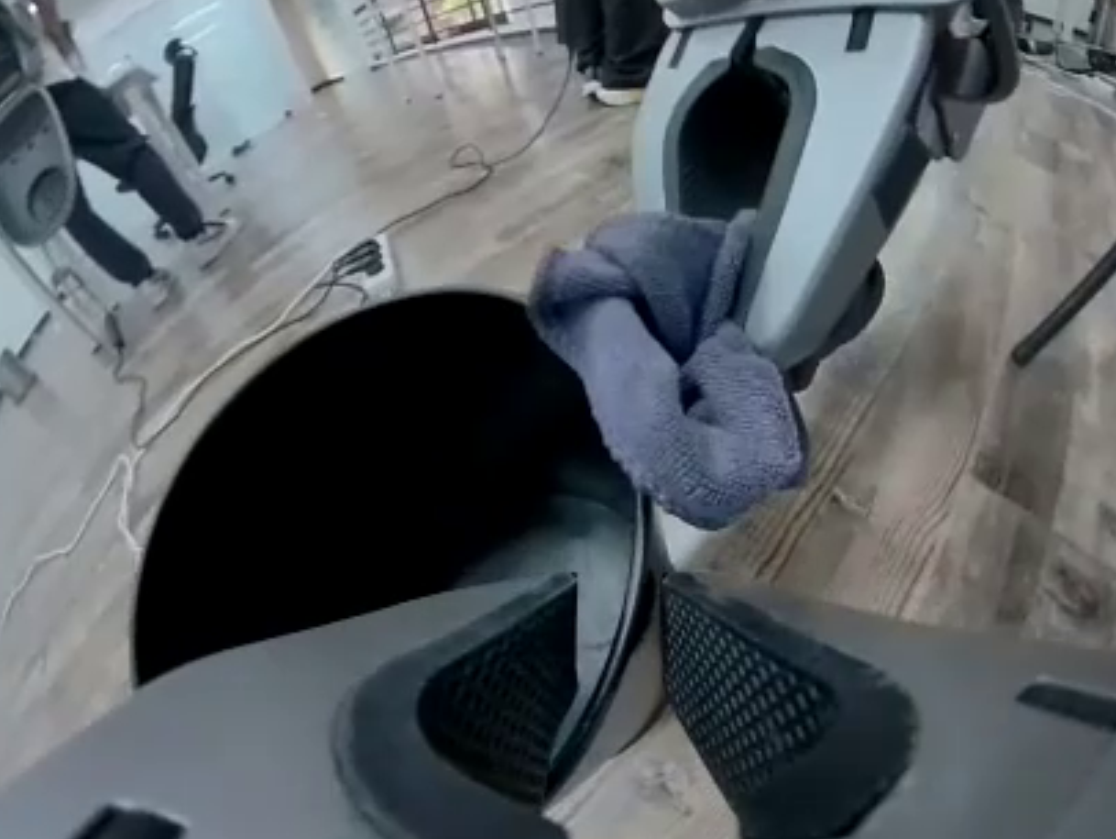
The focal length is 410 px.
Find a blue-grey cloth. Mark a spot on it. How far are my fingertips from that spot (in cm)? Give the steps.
Where the fingertips would meet: at (649, 564), depth ≈ 11.0 cm
Blue-grey cloth: at (702, 419), depth ≈ 9.2 cm
Forward = object depth - fingertip depth = 9.2 - 11.0 = -1.8 cm
Right of the fingertips ≈ 1.0 cm
Down from the fingertips ≈ -4.3 cm
Distance = √(forward² + right² + down²) = √((-1.8)² + 1.0² + (-4.3)²) = 4.8 cm
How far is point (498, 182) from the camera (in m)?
0.86
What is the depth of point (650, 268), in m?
0.10
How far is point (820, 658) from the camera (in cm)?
6.3
